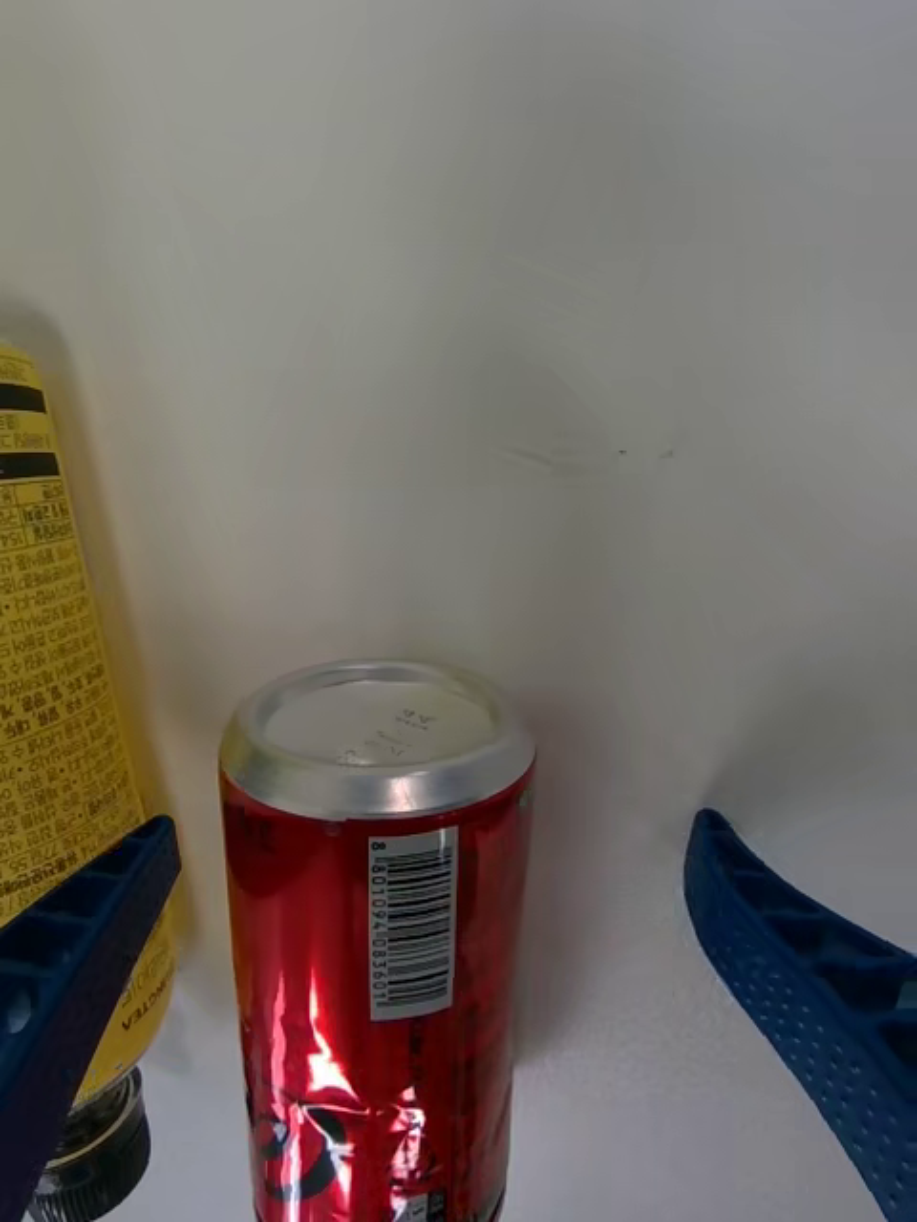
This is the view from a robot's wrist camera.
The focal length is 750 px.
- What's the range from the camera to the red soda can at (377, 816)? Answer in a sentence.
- I'd estimate 10.3 cm.
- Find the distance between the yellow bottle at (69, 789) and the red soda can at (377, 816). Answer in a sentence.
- I get 8.7 cm.
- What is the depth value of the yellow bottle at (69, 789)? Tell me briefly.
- Approximately 15.5 cm.
